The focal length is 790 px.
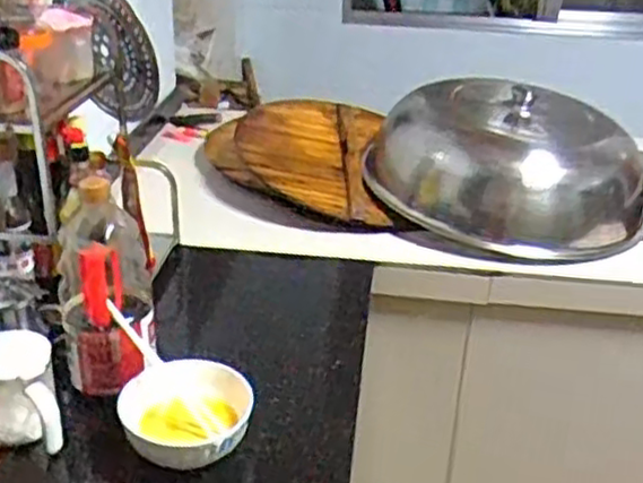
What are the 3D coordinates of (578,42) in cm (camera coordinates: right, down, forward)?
(81.5, -63.2, 251.1)

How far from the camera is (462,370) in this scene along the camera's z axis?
1.53 metres

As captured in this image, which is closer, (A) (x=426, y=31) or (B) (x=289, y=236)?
(B) (x=289, y=236)

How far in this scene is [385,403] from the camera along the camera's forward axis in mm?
1584

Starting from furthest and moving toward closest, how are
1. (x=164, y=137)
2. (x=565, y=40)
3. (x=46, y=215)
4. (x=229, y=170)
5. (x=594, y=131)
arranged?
(x=565, y=40)
(x=164, y=137)
(x=229, y=170)
(x=594, y=131)
(x=46, y=215)

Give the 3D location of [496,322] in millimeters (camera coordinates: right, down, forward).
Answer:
(316, 147, 1433)

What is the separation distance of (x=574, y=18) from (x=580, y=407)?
133.3cm

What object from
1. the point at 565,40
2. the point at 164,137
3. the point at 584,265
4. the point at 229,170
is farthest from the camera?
the point at 565,40

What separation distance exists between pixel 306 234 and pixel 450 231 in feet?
0.86

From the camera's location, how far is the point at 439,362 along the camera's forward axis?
1.51m

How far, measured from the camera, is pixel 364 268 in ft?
4.53

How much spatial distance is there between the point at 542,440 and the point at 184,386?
92.4 centimetres

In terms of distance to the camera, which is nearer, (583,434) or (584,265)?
(584,265)

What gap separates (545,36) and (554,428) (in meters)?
1.46

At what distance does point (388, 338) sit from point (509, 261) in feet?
0.90

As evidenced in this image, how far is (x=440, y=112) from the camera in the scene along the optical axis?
1572 millimetres

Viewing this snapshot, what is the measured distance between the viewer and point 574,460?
5.344 feet

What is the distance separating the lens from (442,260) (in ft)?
4.49

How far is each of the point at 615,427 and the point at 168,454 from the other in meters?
1.02

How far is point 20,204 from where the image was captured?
109.4cm

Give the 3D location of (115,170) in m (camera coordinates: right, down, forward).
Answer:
(-0.346, -0.120, 1.325)

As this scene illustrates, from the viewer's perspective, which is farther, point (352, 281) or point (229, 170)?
point (229, 170)

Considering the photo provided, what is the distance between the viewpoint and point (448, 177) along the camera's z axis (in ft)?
4.67
